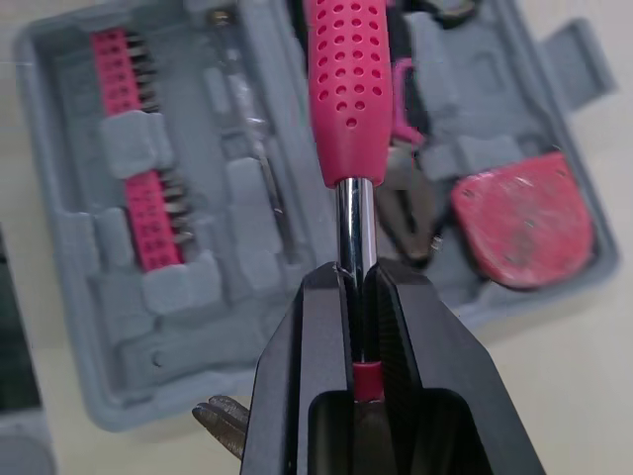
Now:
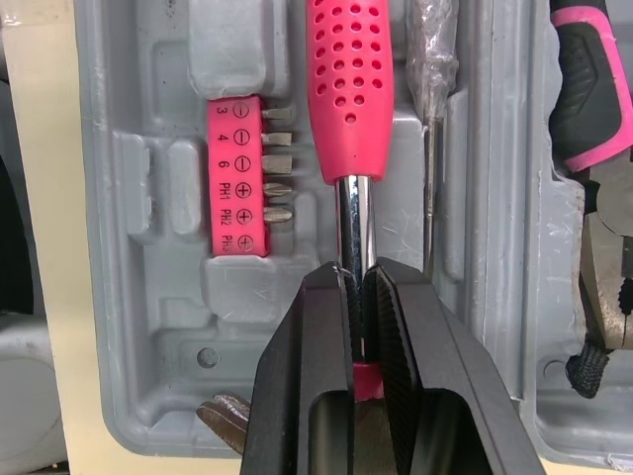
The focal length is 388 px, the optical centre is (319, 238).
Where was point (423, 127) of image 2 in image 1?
[260, 162]
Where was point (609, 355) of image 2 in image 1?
[423, 269]
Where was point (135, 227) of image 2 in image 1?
[90, 269]
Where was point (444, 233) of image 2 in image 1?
[290, 219]
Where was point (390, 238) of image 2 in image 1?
[256, 232]
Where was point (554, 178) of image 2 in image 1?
hidden
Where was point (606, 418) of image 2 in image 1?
hidden
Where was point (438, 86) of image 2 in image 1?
[261, 138]
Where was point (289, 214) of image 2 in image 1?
[191, 236]
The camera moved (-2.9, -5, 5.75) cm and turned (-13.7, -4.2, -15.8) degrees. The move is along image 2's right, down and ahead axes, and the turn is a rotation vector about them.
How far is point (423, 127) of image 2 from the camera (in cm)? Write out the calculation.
In image 1: (260, 162)
Lens distortion: small
With the camera's turn undone = (260, 162) rotated by (13.7, 4.2, 15.8) degrees = (323, 50)
Shift in x = 323 - 423 = -100 px
Pixels from centre = 323 - 319 = 4 px
Depth = (focal length * move right - pixels from centre * move ahead) / shift = (388 * (-2.9) - 4 * 5.75) / (-100) = (-1125.2 - 23) / (-100) = -1148.2 / (-100) = 11.5 cm
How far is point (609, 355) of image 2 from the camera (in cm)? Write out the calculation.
In image 1: (423, 269)
Lens distortion: small
With the camera's turn undone = (423, 269) rotated by (13.7, 4.2, 15.8) degrees = (454, 208)
Shift in x = 454 - 609 = -155 px
Pixels from centre = 454 - 319 = 135 px
Depth = (focal length * move right - pixels from centre * move ahead) / shift = (388 * (-2.9) - 135 * 5.75) / (-155) = (-1125.2 - 776.25) / (-155) = -1901.45 / (-155) = 12.3 cm
